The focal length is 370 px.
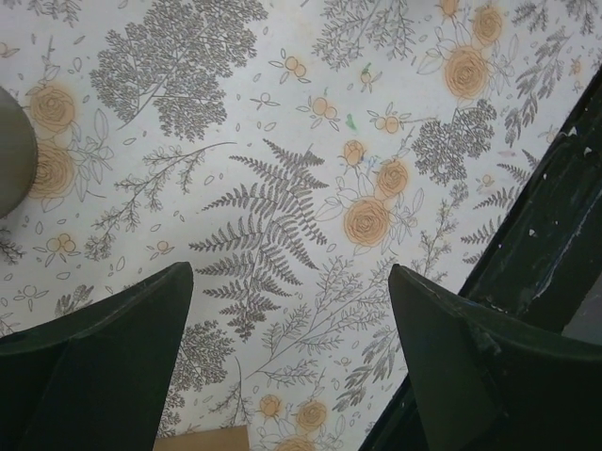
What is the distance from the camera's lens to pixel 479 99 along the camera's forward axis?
311 millimetres

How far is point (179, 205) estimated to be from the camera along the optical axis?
0.874ft

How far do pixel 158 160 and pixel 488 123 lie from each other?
0.884 ft

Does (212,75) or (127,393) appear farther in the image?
(212,75)

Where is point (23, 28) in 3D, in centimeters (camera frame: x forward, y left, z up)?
(22.7, 17.5, 12.4)

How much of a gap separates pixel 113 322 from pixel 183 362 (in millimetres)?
221

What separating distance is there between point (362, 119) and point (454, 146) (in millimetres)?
86

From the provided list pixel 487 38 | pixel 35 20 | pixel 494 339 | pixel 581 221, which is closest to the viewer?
pixel 494 339

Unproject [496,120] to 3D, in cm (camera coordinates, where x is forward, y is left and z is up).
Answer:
(31.7, -16.7, 9.0)

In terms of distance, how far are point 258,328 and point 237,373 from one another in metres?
0.041

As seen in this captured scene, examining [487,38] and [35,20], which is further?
[487,38]

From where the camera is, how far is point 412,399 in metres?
0.344

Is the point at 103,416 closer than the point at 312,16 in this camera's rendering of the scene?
Yes

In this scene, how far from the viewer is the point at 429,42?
0.293m

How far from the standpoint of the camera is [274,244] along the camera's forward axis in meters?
0.288

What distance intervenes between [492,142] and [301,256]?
192mm

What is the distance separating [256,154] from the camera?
0.274m

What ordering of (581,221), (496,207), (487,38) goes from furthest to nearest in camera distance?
(581,221) > (496,207) > (487,38)

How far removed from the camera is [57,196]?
246 millimetres

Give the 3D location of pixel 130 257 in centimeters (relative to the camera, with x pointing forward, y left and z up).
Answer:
(26.4, 12.3, -2.3)

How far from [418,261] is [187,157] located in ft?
0.680

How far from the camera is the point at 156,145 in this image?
257 millimetres

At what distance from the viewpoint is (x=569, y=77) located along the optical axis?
1.077ft
